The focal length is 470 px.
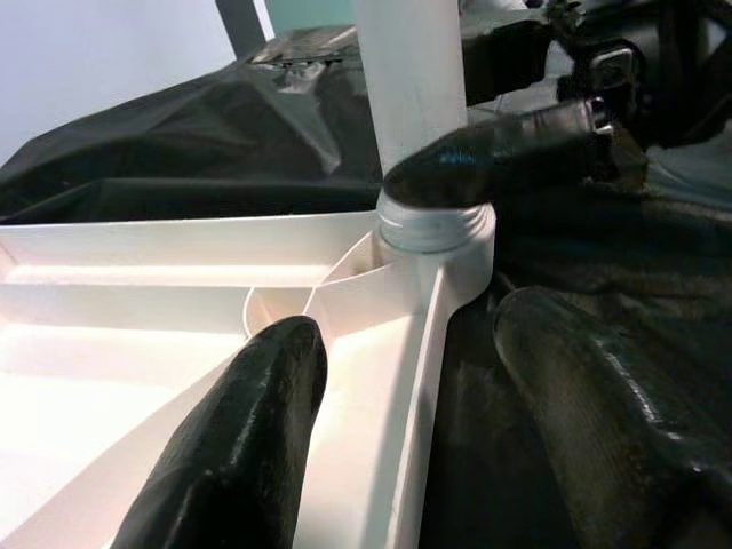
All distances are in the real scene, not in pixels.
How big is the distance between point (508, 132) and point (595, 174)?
30 millimetres

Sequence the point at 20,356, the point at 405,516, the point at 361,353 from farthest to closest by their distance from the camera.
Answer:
the point at 20,356 → the point at 361,353 → the point at 405,516

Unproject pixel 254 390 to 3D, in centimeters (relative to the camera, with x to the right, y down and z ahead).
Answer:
(-1.7, 1.7, 6.7)

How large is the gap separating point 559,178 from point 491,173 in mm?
21

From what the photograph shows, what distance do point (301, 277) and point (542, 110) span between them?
0.466 ft

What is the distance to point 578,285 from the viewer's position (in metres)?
0.207

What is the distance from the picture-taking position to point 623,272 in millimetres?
203

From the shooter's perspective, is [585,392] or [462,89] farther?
[462,89]

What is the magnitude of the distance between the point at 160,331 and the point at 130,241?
0.195 feet

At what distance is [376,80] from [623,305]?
0.135m

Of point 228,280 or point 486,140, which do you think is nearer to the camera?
point 486,140

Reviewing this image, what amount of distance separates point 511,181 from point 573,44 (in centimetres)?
4.8

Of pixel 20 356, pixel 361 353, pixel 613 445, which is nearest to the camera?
pixel 613 445

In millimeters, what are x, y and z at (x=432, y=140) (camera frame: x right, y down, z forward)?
(21, -46, 159)

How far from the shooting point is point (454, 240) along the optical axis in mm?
182

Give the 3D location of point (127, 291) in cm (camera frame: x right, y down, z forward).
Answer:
(-12.5, 0.8, 23.6)

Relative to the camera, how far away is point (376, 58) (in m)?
0.151

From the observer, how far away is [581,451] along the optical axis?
0.070m

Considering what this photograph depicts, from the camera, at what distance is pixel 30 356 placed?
10.38 inches

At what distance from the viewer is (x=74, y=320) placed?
0.267 meters

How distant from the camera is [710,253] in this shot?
200 mm

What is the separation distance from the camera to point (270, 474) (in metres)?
0.063
